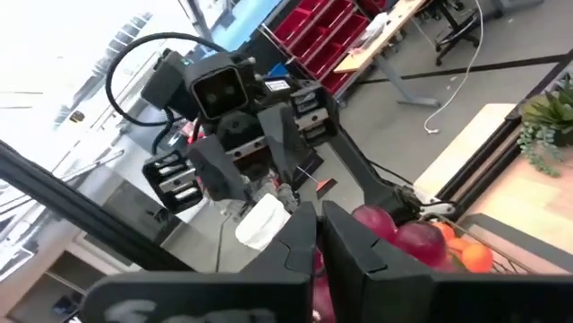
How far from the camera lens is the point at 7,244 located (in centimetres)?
397.8

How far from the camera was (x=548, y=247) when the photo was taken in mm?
441

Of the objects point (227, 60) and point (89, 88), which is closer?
point (227, 60)

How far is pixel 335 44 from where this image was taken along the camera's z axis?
13.205ft

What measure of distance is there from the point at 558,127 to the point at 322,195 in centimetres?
251.6

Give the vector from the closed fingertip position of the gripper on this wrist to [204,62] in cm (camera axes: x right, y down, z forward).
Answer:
(-8.6, -11.0, 15.3)

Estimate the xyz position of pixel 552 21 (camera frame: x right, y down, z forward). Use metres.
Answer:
(1.903, -1.012, 2.063)

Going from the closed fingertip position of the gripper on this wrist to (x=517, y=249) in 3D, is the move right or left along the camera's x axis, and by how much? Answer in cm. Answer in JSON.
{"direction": "right", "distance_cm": 36.6}

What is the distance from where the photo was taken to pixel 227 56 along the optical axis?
261 millimetres

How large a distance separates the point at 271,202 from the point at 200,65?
2.052 metres

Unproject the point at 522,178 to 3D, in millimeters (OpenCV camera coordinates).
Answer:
(447, 28, 546)

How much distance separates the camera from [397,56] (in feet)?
13.329

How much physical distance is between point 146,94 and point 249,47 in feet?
14.031

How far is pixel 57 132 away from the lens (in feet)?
11.690

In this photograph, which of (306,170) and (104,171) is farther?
(104,171)

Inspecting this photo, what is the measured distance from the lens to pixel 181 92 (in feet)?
1.018

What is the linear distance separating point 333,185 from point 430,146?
41.92 inches

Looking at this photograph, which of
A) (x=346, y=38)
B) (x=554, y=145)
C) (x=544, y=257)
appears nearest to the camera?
(x=544, y=257)

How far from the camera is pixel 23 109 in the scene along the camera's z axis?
2.998 metres

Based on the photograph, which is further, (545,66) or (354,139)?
(354,139)

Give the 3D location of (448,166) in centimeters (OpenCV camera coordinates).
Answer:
(39.3, 0.7, 70.4)

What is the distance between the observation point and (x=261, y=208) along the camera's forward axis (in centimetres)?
231.6

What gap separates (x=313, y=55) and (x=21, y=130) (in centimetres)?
358.3

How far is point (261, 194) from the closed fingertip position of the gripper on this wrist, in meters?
2.551

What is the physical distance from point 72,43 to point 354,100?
136.32 inches

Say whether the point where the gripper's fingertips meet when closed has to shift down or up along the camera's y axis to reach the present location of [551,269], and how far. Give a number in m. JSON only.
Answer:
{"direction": "down", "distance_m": 0.136}

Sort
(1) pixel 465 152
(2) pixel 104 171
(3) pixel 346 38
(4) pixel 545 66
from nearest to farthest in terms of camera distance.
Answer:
(1) pixel 465 152
(4) pixel 545 66
(3) pixel 346 38
(2) pixel 104 171
